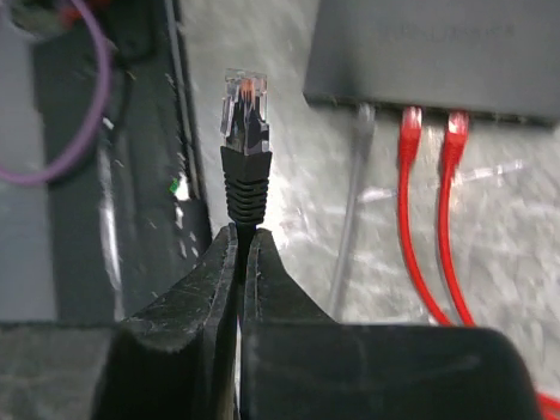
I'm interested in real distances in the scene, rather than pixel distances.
Tell me how far it is between the point at <274, 146> and the point at <117, 239>. Answer in a sentence.
Answer:
In the real scene, the point at <274, 146> and the point at <117, 239> are separated by 13.6cm, point to point.
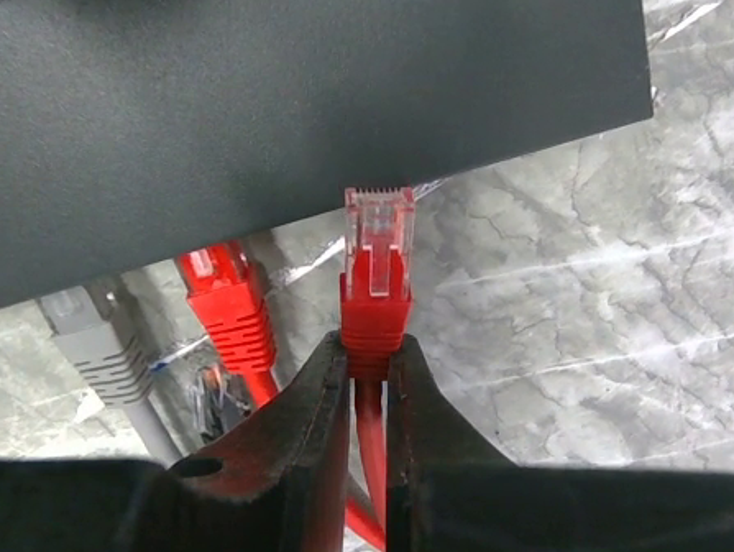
Tell me how far it is between the point at <327, 331> and the point at <148, 250>. Answer in a sentence.
Answer:
In the real scene, the point at <327, 331> and the point at <148, 250> are separated by 5.0cm, point to point.
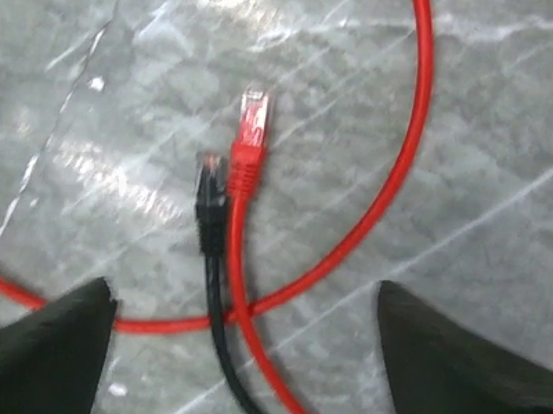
Tell me how far it is between the point at <317, 258> and the point at <296, 221>. Answer in a sentence.
Answer:
In the real scene, the point at <317, 258> and the point at <296, 221> are separated by 1.9cm, point to point.
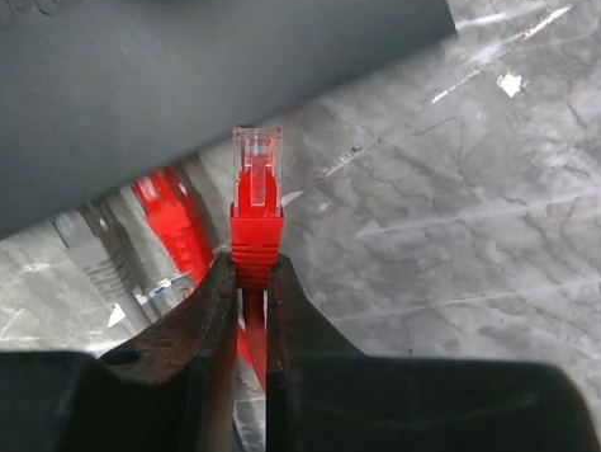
Tell me how far it is between the point at <95, 118> and the point at <38, 380>. Answer in a sentence.
Answer:
In the real scene, the point at <95, 118> and the point at <38, 380> are separated by 10.4cm, point to point.
